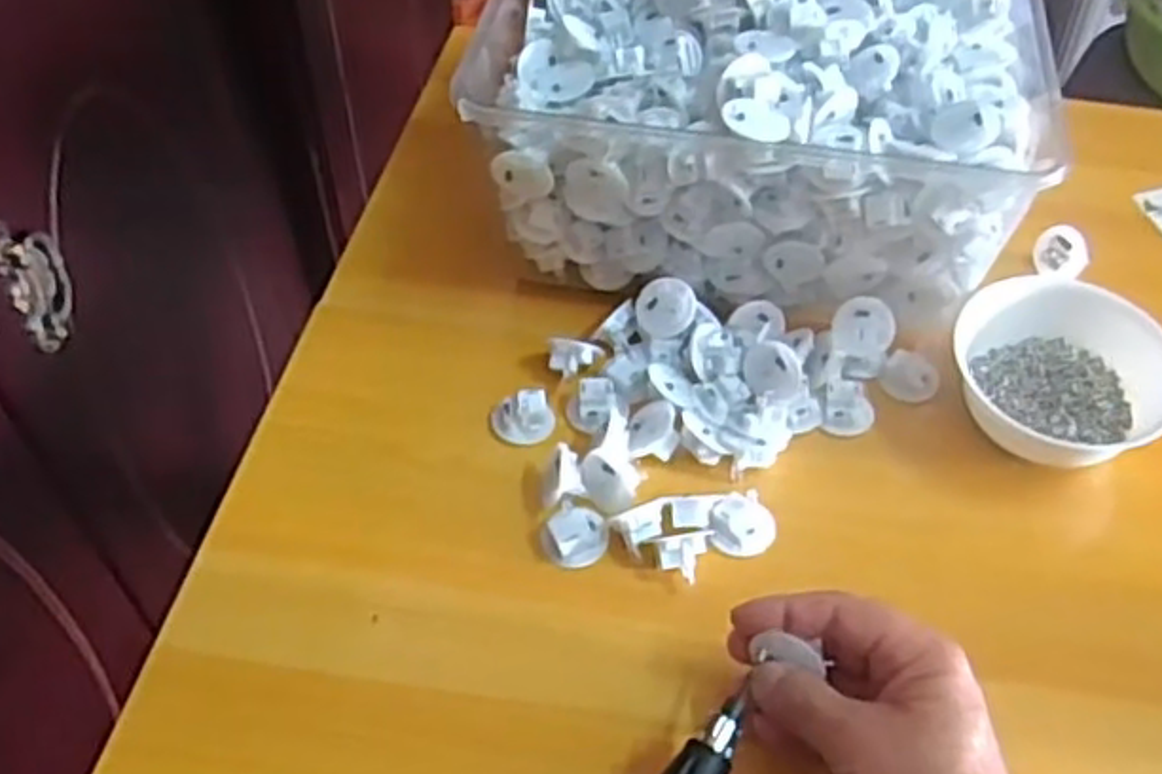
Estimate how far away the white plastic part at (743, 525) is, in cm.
55.8
